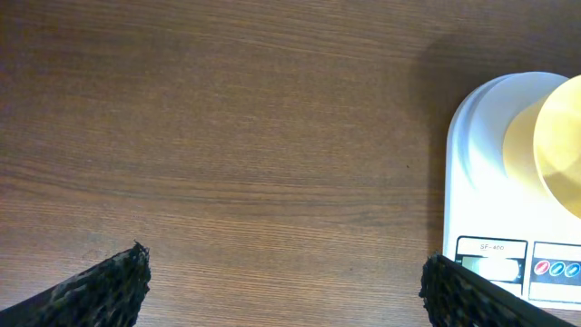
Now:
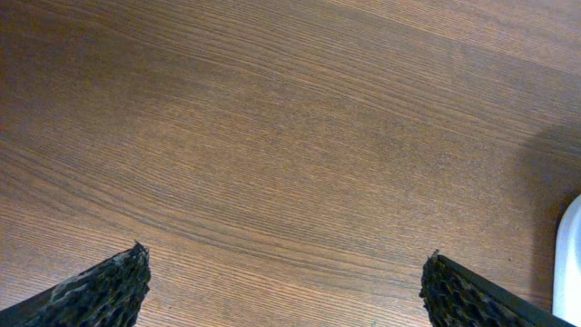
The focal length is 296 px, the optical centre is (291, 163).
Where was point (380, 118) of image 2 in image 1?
[274, 56]
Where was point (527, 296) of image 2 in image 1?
[425, 196]
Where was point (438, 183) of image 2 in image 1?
[336, 108]
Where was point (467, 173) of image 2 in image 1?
[363, 94]
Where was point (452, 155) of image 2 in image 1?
[347, 80]
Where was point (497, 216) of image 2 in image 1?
[393, 129]
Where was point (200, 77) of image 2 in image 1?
[95, 47]
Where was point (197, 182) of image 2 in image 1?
[110, 145]
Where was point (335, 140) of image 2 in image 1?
[233, 84]
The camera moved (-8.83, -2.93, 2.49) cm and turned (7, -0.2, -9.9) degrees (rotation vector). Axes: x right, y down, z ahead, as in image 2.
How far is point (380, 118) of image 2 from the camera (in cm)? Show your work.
Match in image 1: (274, 56)
Lens distortion: small
Without the rotation = (274, 56) rotated by (-7, 0.2, 9.9) degrees = (291, 94)
Shift in x = 291 - 380 = -89 px
Pixels from centre = 291 - 291 = 0 px
Depth = (focal length * move right - pixels from centre * move ahead) / shift = (296 * (-8.83) - 0 * 2.49) / (-89) = (-2613.68 - 0) / (-89) = -2613.68 / (-89) = 29.4 cm
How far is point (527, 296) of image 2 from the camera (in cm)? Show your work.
Match in image 1: (425, 196)
Lens distortion: small
Without the rotation = (425, 196) rotated by (-7, 0.2, 9.9) degrees = (419, 257)
Shift in x = 419 - 527 = -108 px
Pixels from centre = 419 - 291 = 128 px
Depth = (focal length * move right - pixels from centre * move ahead) / shift = (296 * (-8.83) - 128 * 2.49) / (-108) = (-2613.68 - 318.72) / (-108) = -2932.4 / (-108) = 27.2 cm
